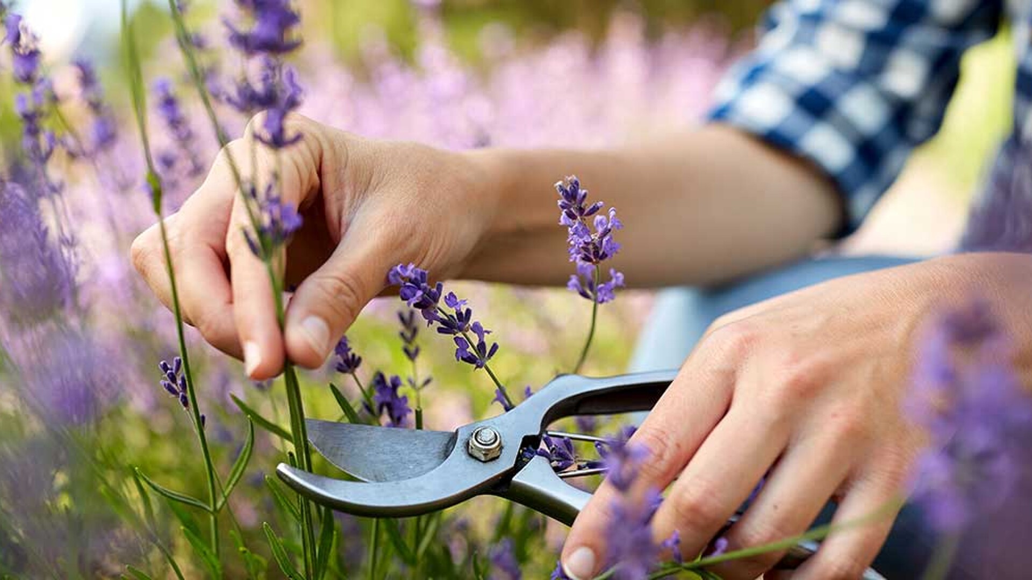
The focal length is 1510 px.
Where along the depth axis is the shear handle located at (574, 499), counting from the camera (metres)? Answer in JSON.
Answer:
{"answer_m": 0.463}
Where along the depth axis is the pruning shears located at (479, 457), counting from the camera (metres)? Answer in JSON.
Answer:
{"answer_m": 0.487}
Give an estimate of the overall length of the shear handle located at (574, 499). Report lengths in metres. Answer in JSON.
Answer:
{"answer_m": 0.125}
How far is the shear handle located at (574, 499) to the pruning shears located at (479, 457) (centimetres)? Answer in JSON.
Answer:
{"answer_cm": 3.9}
